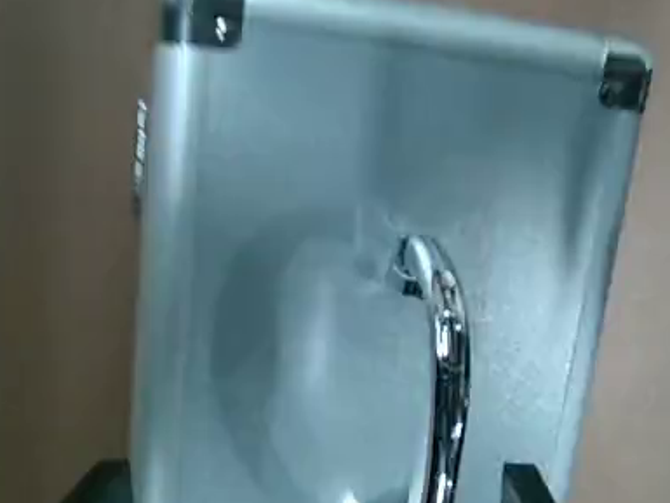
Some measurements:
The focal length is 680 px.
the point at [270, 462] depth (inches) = 8
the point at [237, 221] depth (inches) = 8
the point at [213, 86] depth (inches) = 7
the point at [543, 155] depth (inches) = 9
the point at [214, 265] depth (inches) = 8
